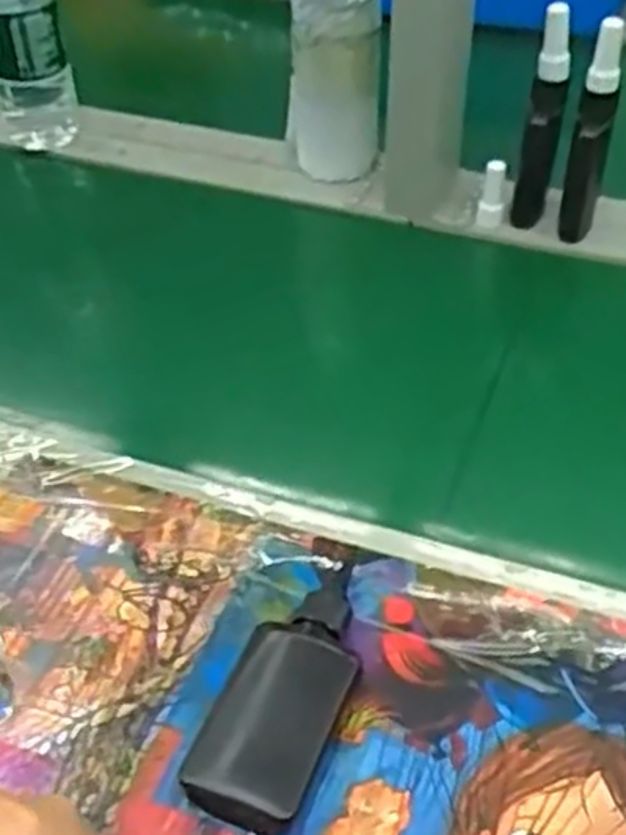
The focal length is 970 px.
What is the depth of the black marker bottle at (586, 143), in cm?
68.4
